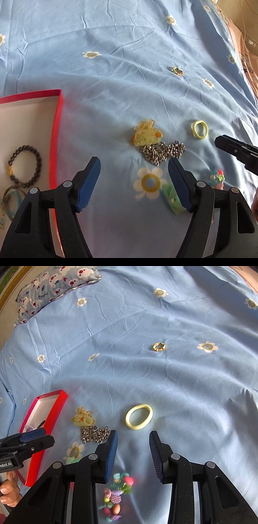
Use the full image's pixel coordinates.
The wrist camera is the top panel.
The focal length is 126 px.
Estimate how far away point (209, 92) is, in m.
0.280
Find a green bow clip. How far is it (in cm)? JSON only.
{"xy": [172, 199], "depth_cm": 13.1}
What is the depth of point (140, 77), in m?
0.246
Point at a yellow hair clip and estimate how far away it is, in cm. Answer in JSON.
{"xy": [146, 133], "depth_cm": 16.7}
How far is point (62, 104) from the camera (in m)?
0.185
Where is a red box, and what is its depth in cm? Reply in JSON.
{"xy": [57, 123], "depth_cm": 16.0}
